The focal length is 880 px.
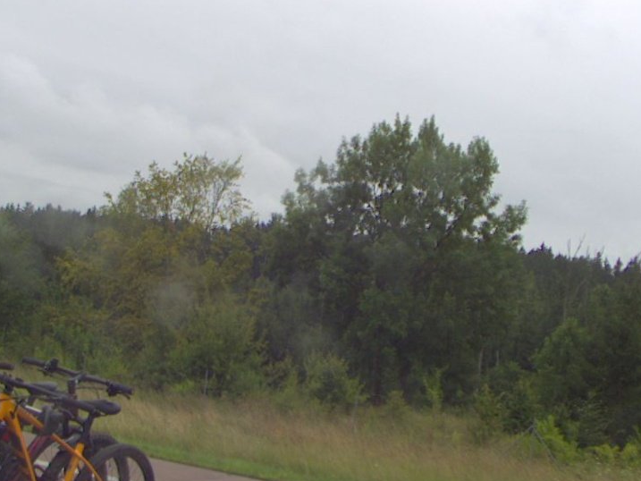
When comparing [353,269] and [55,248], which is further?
[55,248]

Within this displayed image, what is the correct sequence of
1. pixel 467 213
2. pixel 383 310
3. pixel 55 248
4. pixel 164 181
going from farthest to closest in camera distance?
pixel 55 248 → pixel 164 181 → pixel 467 213 → pixel 383 310

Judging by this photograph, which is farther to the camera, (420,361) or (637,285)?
(637,285)

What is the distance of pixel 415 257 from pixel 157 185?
14345 mm

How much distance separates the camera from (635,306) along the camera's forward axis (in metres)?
45.9

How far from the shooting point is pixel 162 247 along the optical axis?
44.3m

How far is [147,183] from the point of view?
45160 millimetres

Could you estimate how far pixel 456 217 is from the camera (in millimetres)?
40276

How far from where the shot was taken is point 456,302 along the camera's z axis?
4151 centimetres

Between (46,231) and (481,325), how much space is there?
4026 cm

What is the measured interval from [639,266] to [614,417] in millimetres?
7590

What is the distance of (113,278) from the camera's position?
48.9m

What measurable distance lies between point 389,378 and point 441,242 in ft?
21.1

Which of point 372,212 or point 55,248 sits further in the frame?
point 55,248

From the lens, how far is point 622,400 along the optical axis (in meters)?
45.3

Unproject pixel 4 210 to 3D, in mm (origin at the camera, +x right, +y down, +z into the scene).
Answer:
(-16833, -1604, 46464)

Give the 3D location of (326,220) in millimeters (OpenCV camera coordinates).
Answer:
(216, -817, 39999)

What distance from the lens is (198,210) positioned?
2038 inches

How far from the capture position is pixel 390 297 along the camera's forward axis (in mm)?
38228

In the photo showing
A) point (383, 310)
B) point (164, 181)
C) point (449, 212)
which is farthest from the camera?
point (164, 181)

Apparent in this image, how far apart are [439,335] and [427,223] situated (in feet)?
25.8

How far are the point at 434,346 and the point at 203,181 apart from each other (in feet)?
48.4

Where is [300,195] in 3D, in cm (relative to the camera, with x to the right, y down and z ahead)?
(-105, -213, 4532)
